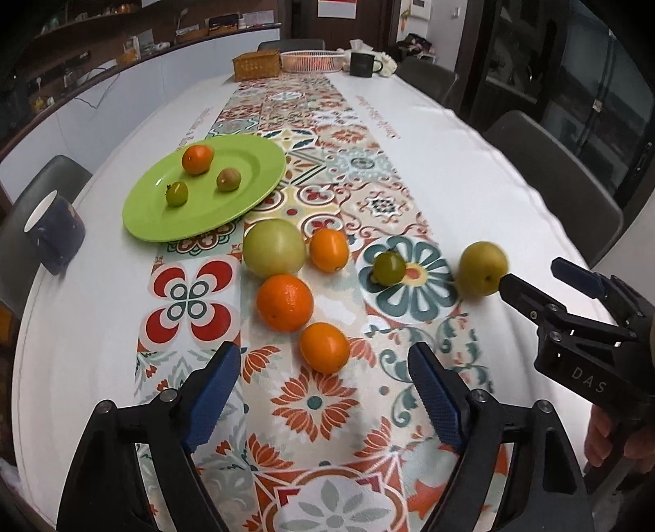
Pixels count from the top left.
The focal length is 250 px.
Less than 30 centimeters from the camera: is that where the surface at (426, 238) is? yep
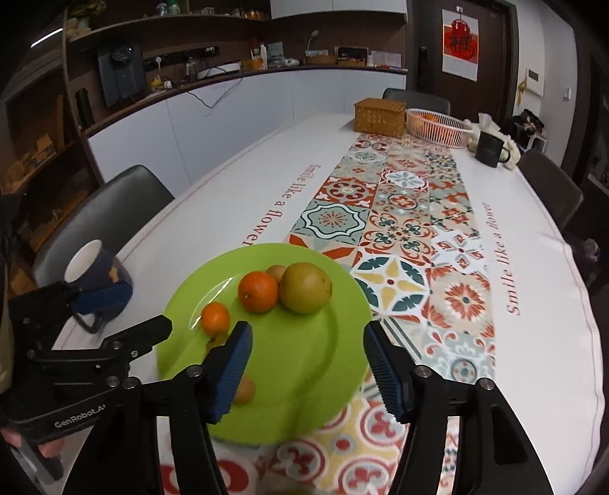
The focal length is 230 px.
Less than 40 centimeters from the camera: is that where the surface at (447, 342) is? yep
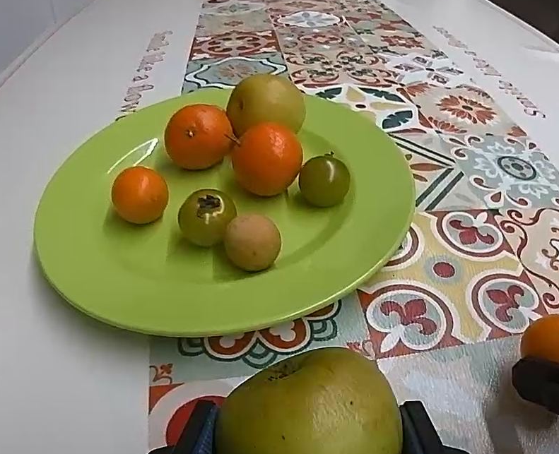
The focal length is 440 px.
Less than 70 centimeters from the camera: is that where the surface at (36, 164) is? yep
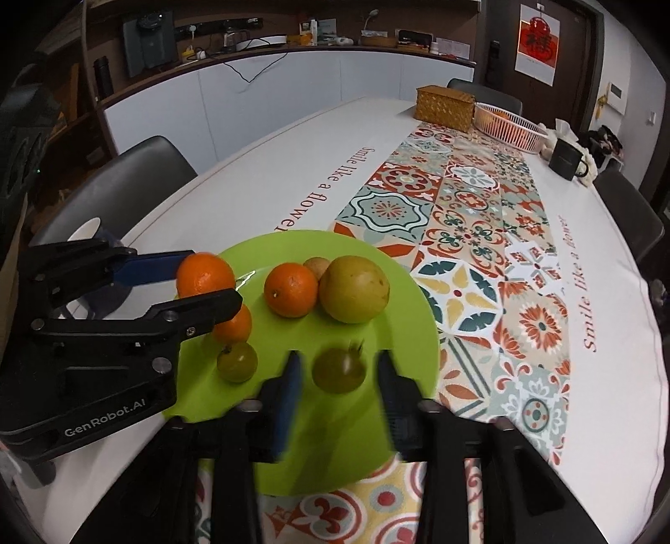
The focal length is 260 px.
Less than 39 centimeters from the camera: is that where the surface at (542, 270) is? yep
